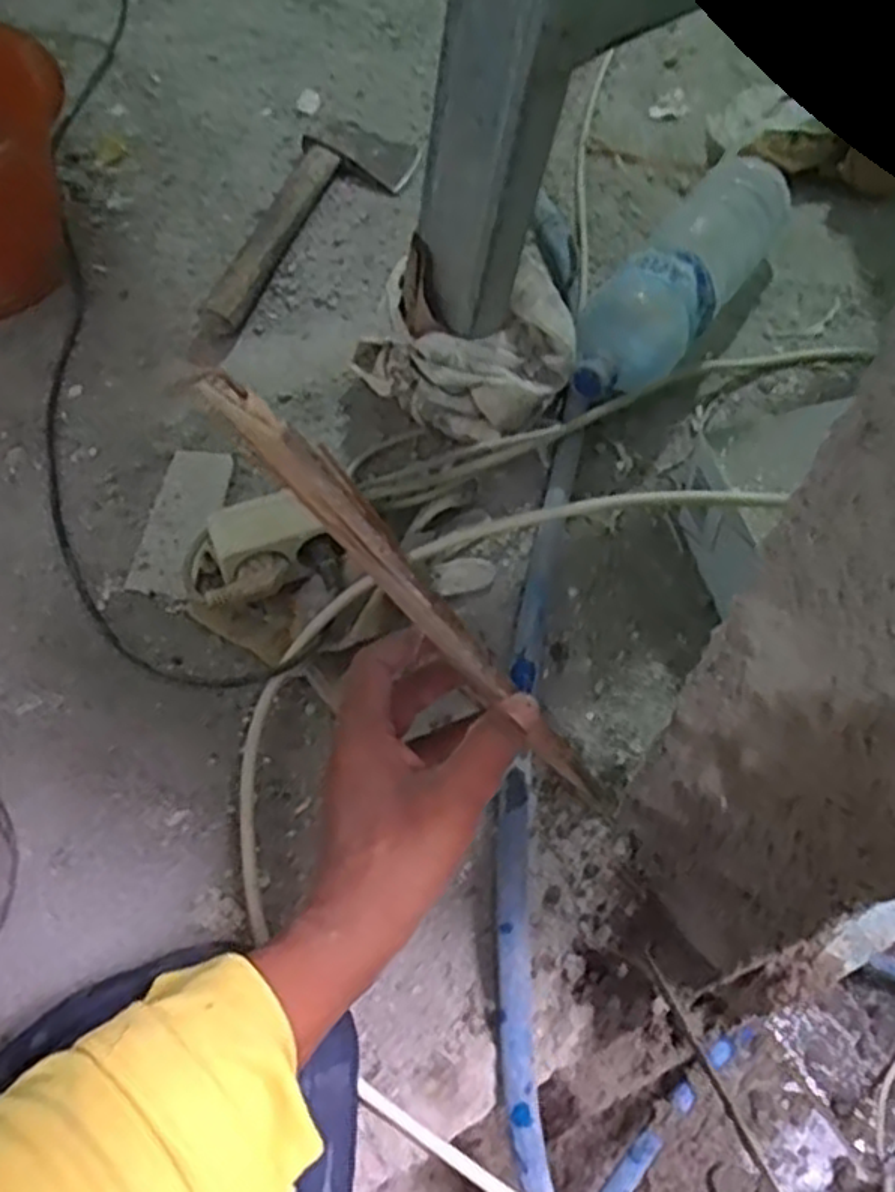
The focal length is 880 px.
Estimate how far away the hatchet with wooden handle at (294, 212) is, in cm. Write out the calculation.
Opposite edges: (195, 361), (418, 148)
Real size ~ 29.3 cm
Size in the image = sqrt((418 - 195)**2 + (361 - 148)**2) = 308 px
Depth = focal length * real size / size in the image = 880 * 29.3 / 308 = 83.7 cm
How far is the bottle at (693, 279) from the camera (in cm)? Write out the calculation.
Opposite edges: (770, 164), (578, 393)
Real size ~ 24.6 cm
Size in the image = sqrt((770 - 578)**2 + (393 - 164)**2) = 299 px
Depth = focal length * real size / size in the image = 880 * 24.6 / 299 = 72.4 cm
